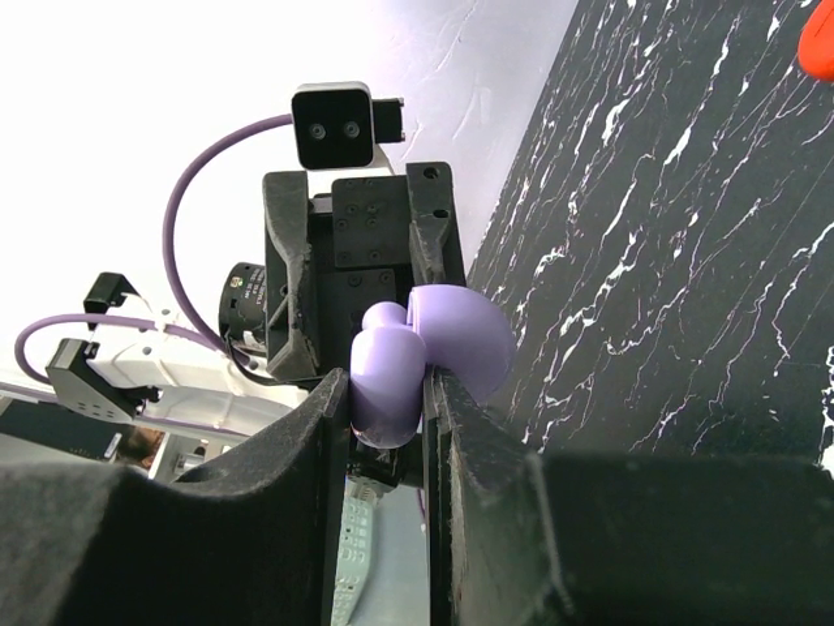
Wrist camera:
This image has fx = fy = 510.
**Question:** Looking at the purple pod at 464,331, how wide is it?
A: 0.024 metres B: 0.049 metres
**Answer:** A: 0.024 metres

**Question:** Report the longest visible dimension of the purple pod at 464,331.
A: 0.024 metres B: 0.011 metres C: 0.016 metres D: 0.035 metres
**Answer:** D: 0.035 metres

